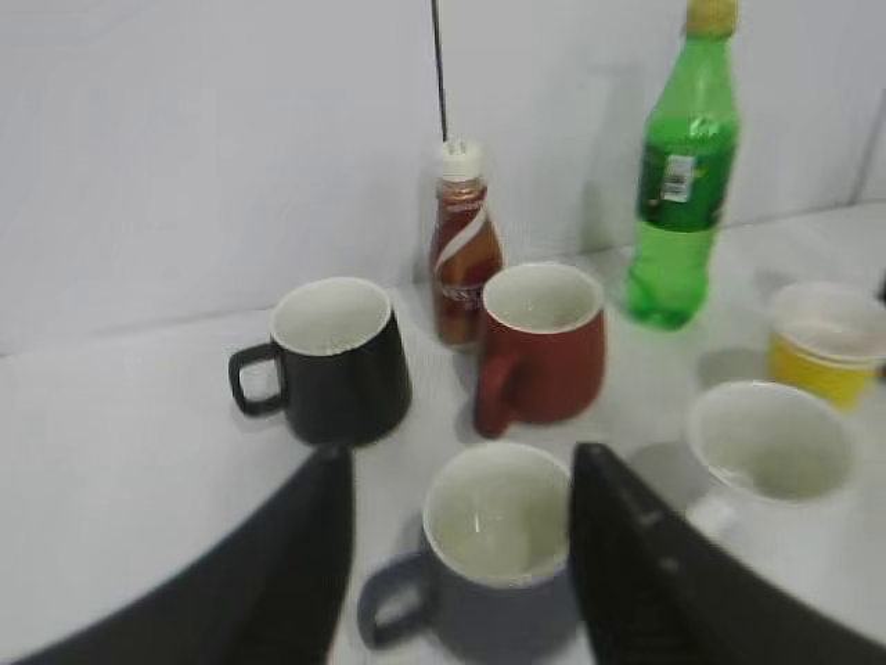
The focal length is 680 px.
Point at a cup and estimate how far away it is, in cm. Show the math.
Pixel: (362, 391)
Edges: (231, 388), (402, 348)
Size in pixels = √((402 − 231)² + (388 − 348)²) = 176 px
True size ≈ 11.4 cm
Depth = focal length × true size ÷ size in pixels = 680 × 11.4 ÷ 176 = 44.0 cm
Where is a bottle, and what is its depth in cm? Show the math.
Pixel: (694, 123)
Edges: (644, 157), (730, 168)
Size in pixels = √((730 − 644)² + (168 − 157)²) = 87 px
True size ≈ 5.6 cm
Depth = focal length × true size ÷ size in pixels = 680 × 5.6 ÷ 87 = 43.8 cm
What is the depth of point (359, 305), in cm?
47.1
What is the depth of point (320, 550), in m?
0.10
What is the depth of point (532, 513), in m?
0.35
